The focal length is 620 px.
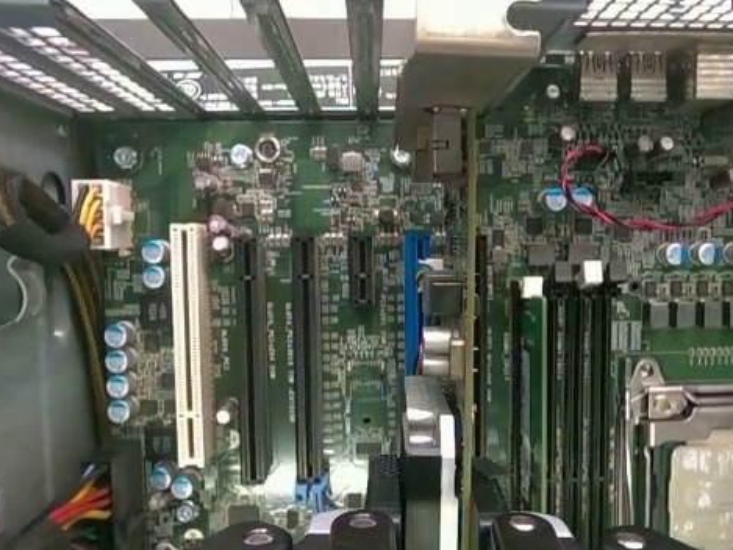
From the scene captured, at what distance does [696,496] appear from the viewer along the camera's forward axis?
0.737ft

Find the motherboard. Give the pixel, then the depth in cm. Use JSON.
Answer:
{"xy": [328, 213], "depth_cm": 22.8}

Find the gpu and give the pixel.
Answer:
(435, 417)

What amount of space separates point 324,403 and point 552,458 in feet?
0.292

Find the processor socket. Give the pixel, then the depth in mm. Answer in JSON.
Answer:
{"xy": [721, 486], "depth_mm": 224}

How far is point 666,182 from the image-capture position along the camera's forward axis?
21.5 cm

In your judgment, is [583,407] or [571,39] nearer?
[571,39]

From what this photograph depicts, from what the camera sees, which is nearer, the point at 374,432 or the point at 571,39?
the point at 571,39

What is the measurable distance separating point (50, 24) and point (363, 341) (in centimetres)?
14.1

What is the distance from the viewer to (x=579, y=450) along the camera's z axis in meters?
0.228

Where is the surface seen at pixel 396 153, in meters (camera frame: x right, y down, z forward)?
(0.011, -0.044, 0.226)

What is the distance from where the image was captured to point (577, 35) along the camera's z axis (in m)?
0.191

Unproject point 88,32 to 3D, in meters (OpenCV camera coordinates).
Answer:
(-0.061, -0.053, 0.139)

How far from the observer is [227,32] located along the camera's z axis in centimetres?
14.1

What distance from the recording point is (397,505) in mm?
119

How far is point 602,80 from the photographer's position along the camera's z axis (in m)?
0.207

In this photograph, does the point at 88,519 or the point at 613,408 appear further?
the point at 613,408

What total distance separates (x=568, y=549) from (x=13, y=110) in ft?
0.626

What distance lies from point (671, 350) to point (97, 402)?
21.5 centimetres

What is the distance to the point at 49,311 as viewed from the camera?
209mm
